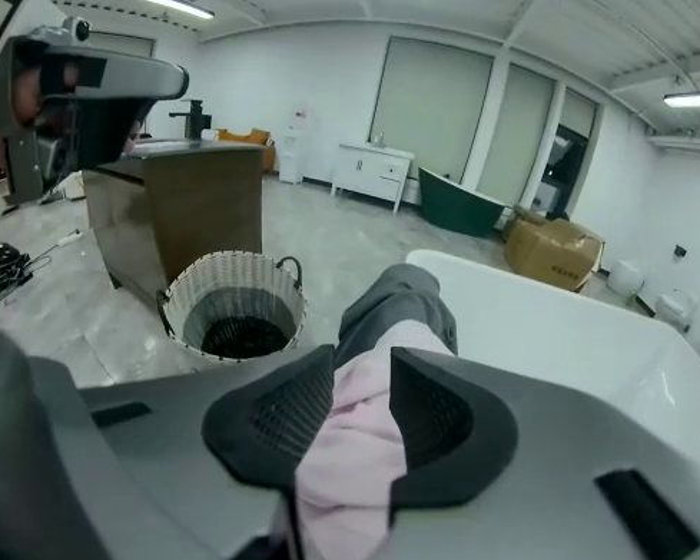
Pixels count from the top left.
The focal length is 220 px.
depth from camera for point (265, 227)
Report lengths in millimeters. 1849 mm
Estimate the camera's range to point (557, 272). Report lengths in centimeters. 164.2 cm
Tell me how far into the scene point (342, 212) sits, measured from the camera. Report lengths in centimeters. 249.5 cm
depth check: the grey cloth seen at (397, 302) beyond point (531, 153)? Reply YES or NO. NO
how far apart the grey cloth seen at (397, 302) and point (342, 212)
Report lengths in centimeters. 229.6 cm
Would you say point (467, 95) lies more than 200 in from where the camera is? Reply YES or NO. NO
